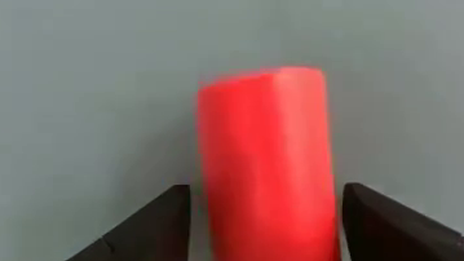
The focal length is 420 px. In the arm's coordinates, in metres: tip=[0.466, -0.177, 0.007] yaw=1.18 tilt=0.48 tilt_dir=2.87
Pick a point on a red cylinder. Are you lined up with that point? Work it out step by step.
Red cylinder: at (263, 110)
Where the gripper would land: (276, 206)
Error right in the picture ≈ -0.003 m
Error up in the picture ≈ 0.021 m
Picture right, in the arm's axes = (cos(yaw), sin(yaw)) = (cos(1.18), sin(1.18)) = (0.381, 0.925)
Picture up, in the arm's axes = (-sin(yaw), cos(yaw)) = (-0.925, 0.381)
Move = error right · picture right + error up · picture up = -0.003 · (0.381, 0.925) + 0.021 · (-0.925, 0.381) = (-0.021, 0.005) m
Target = tip + move = (0.466, -0.177) + (-0.021, 0.005) = (0.445, -0.172) m
Length of the move = √((-0.021)² + 0.005²) = 0.022 m
Lined up (within 0.02 m)? 0.022 ≥ 0.02, so no
